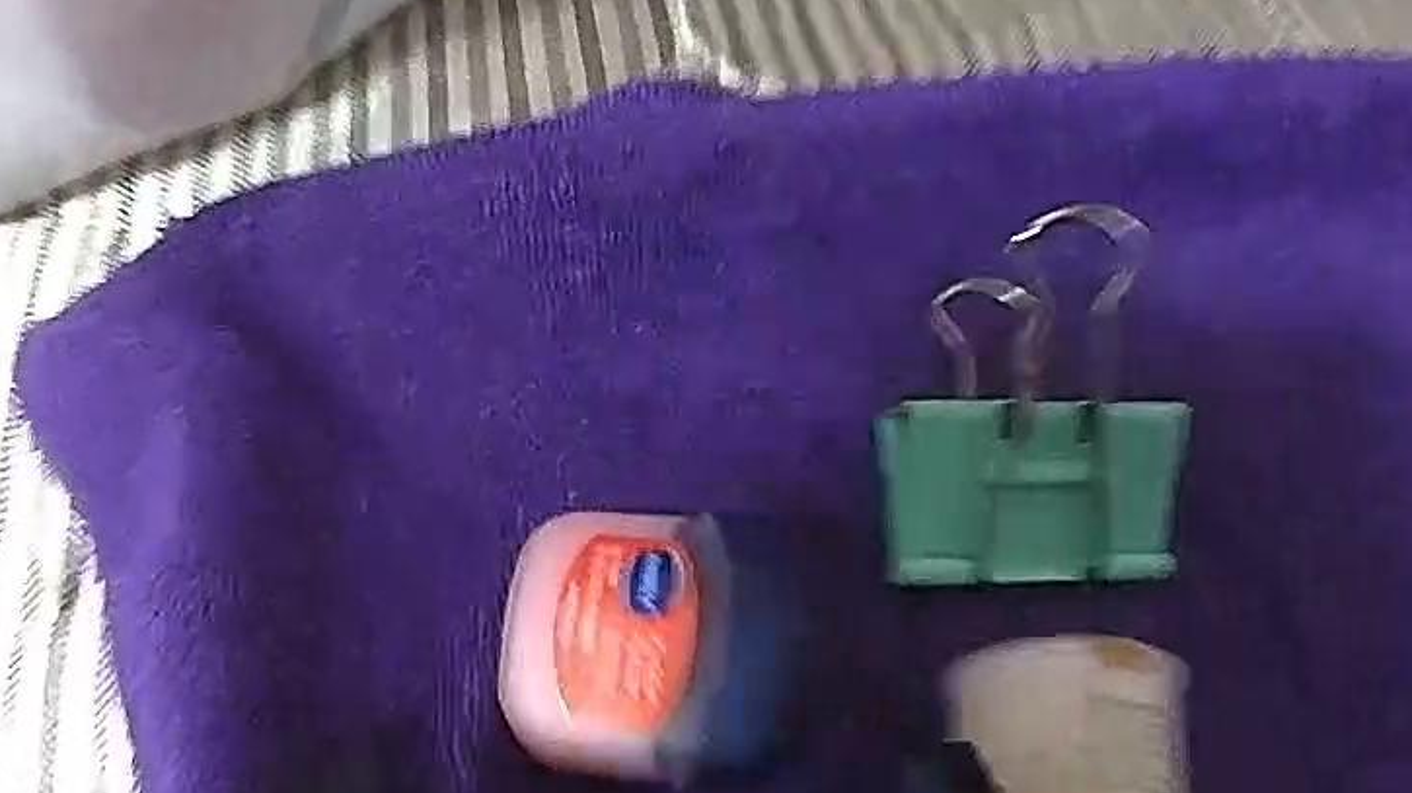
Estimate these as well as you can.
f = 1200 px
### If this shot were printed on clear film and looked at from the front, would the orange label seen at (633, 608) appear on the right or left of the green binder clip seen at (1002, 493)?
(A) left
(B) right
A

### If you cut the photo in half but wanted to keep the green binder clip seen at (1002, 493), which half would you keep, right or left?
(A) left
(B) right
B

